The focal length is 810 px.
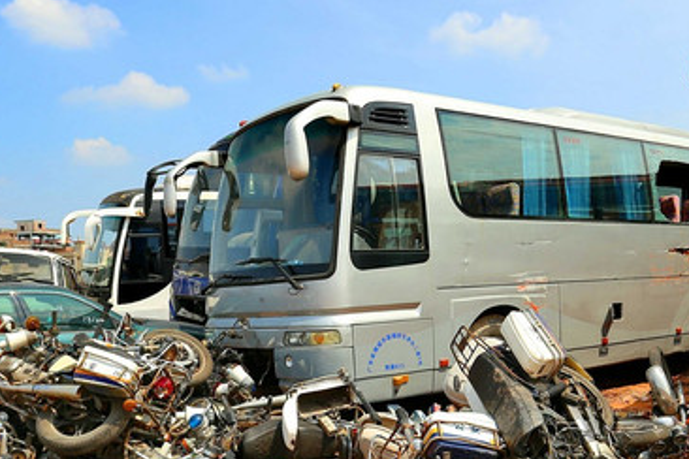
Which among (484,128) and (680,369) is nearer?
(484,128)

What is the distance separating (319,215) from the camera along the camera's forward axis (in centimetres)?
739

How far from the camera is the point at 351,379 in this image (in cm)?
686

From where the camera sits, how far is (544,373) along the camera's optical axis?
4.85m

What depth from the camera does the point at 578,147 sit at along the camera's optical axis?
9.64 m

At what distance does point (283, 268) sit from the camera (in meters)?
7.33

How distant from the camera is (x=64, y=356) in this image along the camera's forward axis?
6.01m

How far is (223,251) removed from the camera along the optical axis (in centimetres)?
831

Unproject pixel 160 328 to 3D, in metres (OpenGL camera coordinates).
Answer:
(-1.71, -0.97, -7.95)

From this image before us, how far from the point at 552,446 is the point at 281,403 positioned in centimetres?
280

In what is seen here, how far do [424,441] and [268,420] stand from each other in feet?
7.18

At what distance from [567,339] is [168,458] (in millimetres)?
4845

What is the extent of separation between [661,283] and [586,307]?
183 cm

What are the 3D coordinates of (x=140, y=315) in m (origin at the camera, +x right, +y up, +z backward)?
(-3.16, -1.40, -13.24)

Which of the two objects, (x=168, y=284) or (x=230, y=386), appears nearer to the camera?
(x=230, y=386)

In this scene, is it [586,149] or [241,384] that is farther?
[586,149]

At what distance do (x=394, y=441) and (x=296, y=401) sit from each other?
4.21ft

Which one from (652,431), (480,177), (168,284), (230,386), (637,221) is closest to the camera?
(652,431)

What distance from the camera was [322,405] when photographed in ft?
21.7

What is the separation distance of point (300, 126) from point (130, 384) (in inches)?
102

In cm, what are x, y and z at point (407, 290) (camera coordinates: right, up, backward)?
(60, -57, -749)

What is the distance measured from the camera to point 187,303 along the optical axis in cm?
1058

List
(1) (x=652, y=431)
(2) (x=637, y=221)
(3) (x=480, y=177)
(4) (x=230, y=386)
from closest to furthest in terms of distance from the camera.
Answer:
(1) (x=652, y=431)
(4) (x=230, y=386)
(3) (x=480, y=177)
(2) (x=637, y=221)
